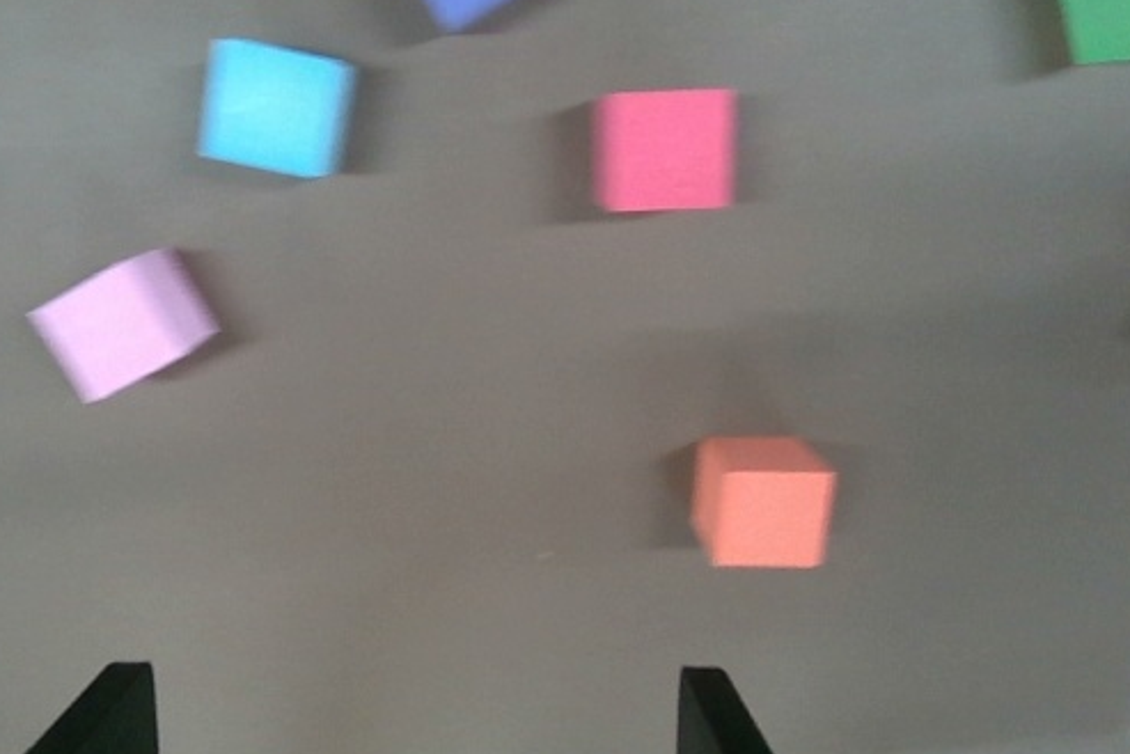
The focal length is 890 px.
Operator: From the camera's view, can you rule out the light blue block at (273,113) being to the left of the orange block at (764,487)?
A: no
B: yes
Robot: A
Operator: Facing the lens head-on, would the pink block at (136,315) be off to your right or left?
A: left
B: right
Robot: B
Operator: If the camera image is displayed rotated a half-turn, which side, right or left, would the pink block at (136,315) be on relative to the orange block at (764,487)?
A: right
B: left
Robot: A
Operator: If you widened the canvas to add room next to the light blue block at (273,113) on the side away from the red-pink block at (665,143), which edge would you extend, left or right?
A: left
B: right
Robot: A
